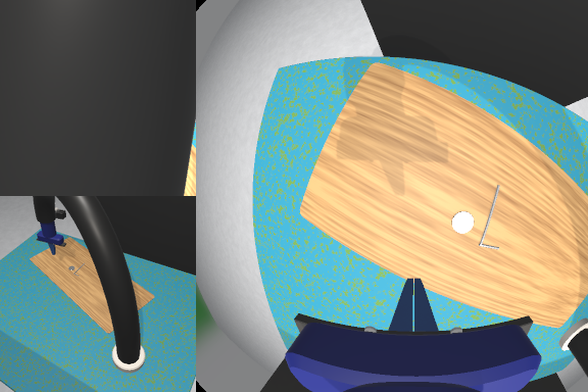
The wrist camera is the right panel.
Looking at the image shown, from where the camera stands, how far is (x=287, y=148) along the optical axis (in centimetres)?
21.1

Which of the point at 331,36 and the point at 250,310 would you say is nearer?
the point at 331,36

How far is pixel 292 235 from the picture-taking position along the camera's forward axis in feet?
0.74

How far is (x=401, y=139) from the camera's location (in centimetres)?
18.1

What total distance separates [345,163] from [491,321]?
29.6cm

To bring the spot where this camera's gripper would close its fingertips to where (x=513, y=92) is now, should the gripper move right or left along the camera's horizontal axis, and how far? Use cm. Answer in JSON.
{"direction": "right", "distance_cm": 12.2}

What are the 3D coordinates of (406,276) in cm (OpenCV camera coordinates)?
(1.5, 9.6, 19.9)

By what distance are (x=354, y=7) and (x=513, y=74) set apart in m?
1.18

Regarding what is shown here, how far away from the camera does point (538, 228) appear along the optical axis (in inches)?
6.35

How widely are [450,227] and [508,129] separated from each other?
5.04 inches

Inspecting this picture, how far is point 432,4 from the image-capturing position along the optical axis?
0.28 m

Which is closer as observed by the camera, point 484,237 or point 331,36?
point 484,237

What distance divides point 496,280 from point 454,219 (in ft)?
0.34

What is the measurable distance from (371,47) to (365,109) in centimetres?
94.7

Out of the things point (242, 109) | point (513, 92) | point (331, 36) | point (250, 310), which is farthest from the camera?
point (250, 310)

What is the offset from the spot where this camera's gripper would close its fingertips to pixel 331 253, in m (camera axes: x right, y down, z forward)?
(-0.094, 0.013, 0.101)

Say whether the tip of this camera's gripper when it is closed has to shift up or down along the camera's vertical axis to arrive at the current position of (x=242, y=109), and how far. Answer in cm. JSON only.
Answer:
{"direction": "up", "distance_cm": 75.1}

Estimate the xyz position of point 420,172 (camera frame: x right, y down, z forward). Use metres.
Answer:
(0.029, -0.024, 0.181)

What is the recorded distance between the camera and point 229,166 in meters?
1.08

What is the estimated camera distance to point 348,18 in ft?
2.50

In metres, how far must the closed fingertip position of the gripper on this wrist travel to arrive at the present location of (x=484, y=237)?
0.10

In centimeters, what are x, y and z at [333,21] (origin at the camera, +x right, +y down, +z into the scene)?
(-46.9, -119.6, 78.3)

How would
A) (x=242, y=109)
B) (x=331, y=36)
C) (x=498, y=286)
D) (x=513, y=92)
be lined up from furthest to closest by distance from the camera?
1. (x=242, y=109)
2. (x=331, y=36)
3. (x=498, y=286)
4. (x=513, y=92)

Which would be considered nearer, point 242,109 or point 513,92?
point 513,92

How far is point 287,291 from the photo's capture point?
0.817ft

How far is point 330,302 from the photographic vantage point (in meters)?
0.23

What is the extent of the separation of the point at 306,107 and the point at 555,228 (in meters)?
0.36
